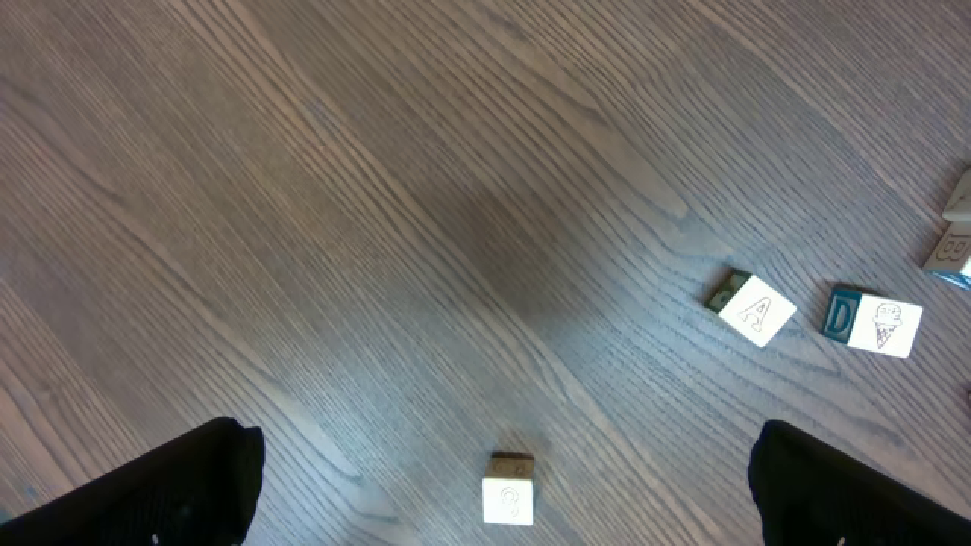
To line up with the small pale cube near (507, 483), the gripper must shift right.
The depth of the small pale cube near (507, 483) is 30.3 cm.
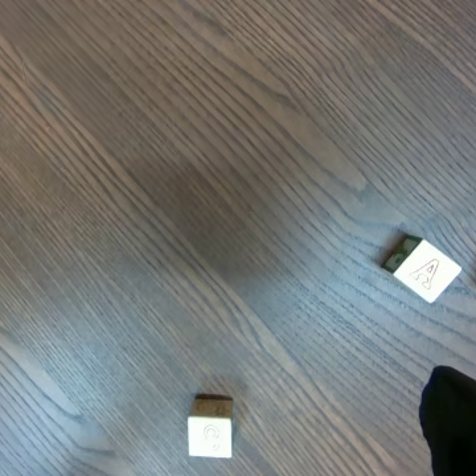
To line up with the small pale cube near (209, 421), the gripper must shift right.
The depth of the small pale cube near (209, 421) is 30.3 cm.
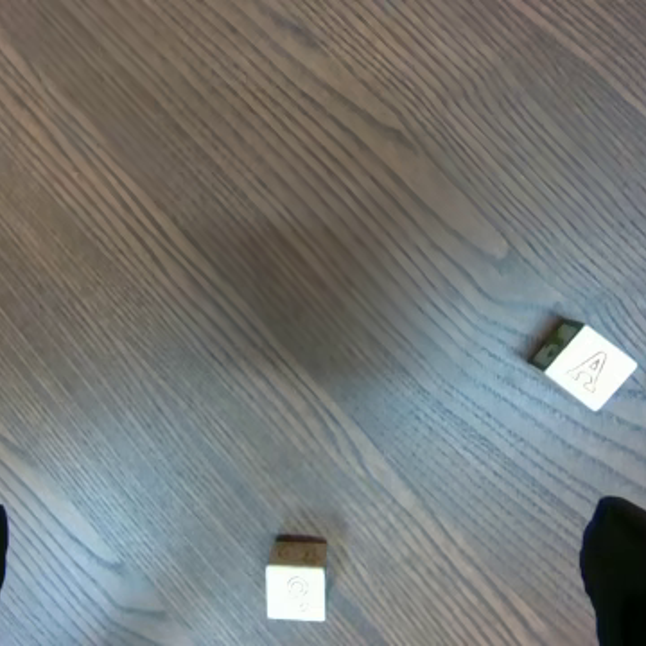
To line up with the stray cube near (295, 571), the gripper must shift right.
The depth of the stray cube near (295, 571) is 30.1 cm.
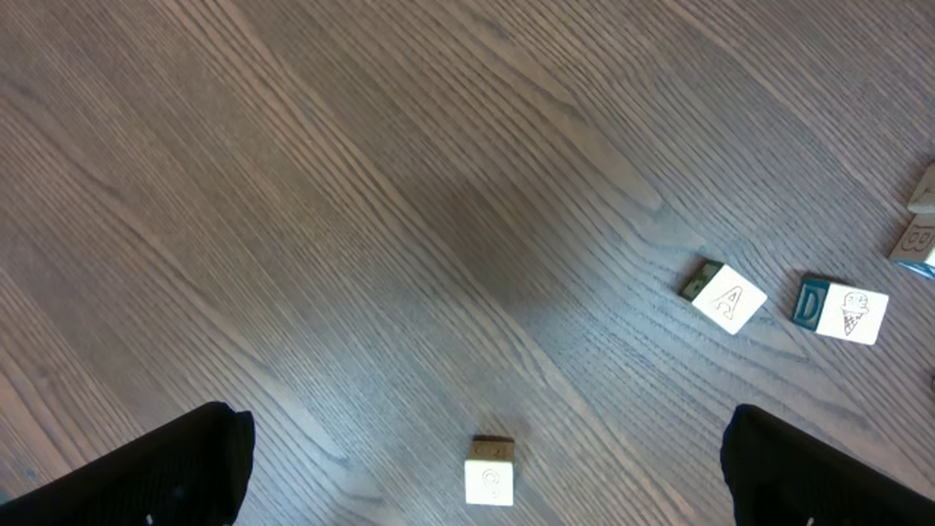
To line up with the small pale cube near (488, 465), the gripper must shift right.
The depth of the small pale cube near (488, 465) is 30.3 cm.
